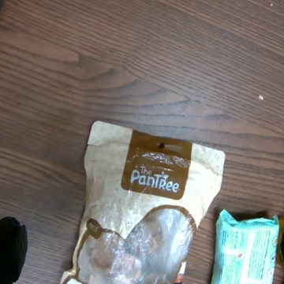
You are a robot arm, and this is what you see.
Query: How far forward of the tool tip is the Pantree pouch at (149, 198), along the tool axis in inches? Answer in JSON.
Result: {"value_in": 5.7}
